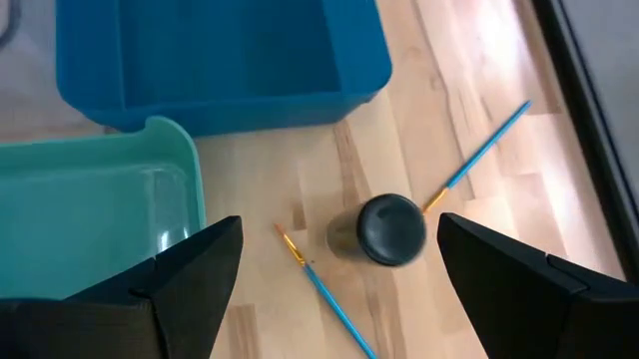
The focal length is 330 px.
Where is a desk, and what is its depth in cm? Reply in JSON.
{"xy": [469, 90], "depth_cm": 29.6}
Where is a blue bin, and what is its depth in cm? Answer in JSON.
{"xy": [230, 60], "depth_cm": 25.6}
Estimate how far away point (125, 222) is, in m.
0.214
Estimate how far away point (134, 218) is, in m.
0.215
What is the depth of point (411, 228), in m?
0.148
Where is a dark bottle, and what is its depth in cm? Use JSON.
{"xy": [384, 229], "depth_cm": 14.6}
